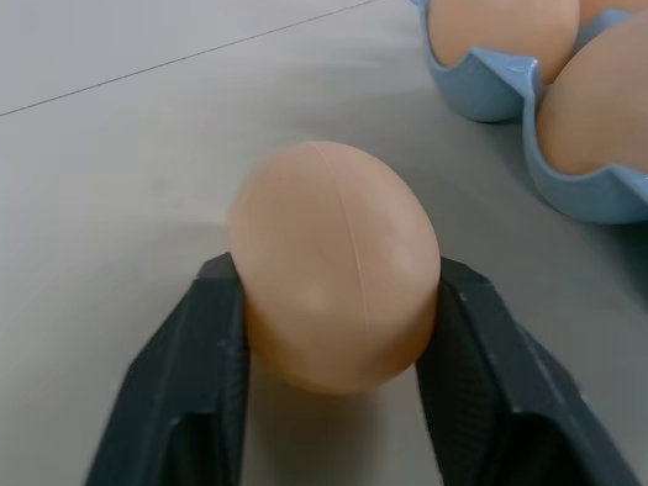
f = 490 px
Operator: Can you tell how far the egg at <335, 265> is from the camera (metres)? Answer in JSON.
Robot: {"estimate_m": 0.077}
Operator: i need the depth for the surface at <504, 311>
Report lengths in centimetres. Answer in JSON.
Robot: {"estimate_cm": 7.6}
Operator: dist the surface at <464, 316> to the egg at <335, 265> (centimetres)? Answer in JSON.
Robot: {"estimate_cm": 2.1}
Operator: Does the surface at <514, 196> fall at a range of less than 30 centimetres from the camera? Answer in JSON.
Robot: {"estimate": true}
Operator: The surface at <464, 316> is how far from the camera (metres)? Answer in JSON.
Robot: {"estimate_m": 0.075}
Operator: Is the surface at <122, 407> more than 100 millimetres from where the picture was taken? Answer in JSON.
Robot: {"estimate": false}
